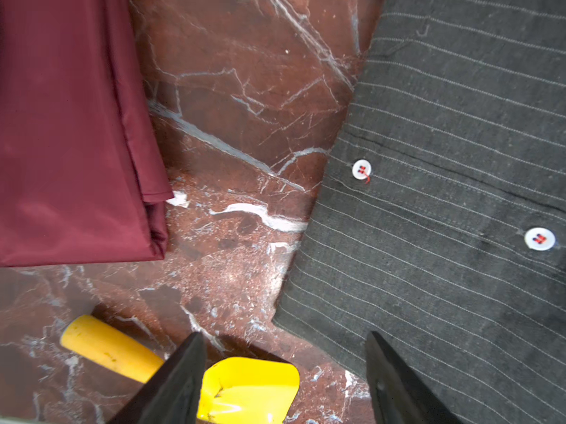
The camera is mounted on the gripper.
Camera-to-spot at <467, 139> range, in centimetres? Around 13.3 centimeters.
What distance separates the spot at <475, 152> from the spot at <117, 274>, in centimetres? Around 27.7 centimeters.
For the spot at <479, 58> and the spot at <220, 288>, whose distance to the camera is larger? The spot at <220, 288>.
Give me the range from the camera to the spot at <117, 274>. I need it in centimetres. Around 20.9 centimeters.
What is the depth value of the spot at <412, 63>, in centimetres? Around 13.4 centimeters.
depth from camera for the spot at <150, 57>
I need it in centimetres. Around 17.3 centimeters.
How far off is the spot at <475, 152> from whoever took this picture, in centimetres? Around 13.3 centimeters.
